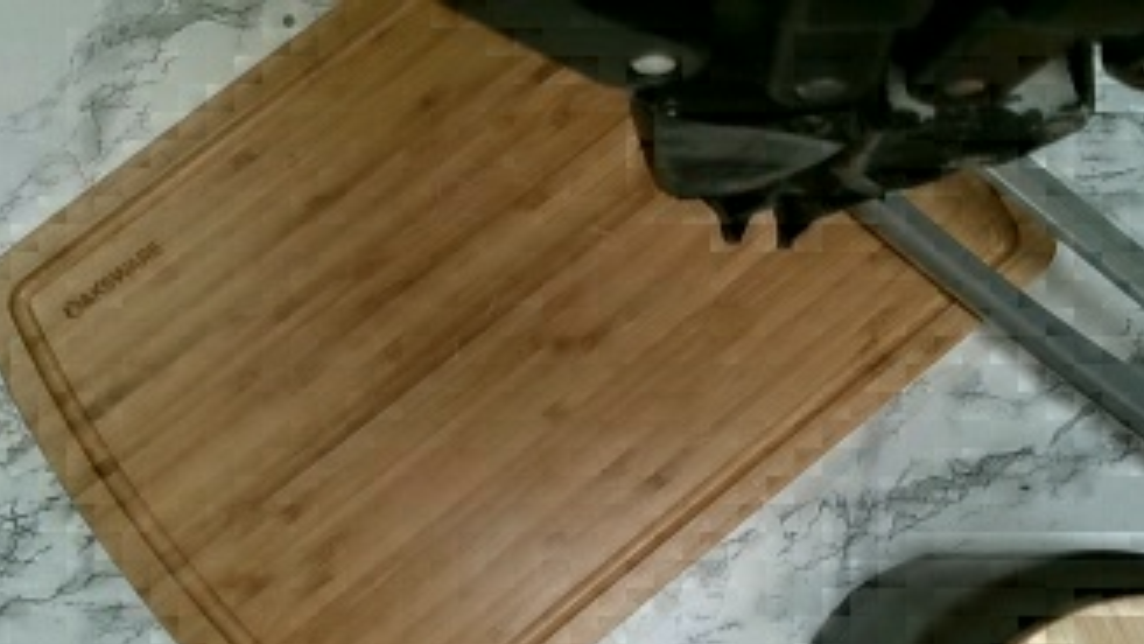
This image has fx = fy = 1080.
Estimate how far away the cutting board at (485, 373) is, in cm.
49.0
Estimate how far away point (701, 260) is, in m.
0.479
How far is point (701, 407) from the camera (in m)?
0.471
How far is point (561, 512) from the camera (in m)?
0.464
